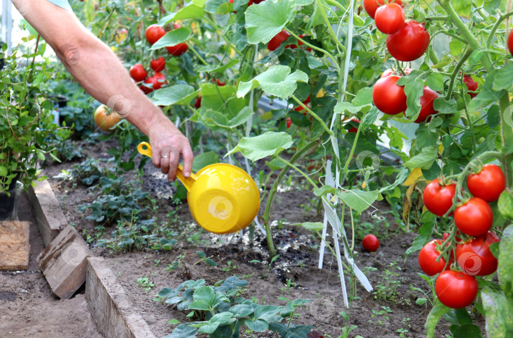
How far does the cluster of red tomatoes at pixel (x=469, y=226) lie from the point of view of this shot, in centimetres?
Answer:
100.8 centimetres
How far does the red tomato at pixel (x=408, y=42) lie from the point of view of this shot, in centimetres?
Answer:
112.2 centimetres
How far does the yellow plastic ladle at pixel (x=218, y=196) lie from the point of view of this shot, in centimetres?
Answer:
153.9 centimetres
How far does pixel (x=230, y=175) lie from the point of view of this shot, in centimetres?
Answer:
155.8 centimetres
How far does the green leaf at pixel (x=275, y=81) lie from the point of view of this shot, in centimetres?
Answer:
130.1 centimetres
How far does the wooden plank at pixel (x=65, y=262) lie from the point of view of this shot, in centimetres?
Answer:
176.7 centimetres
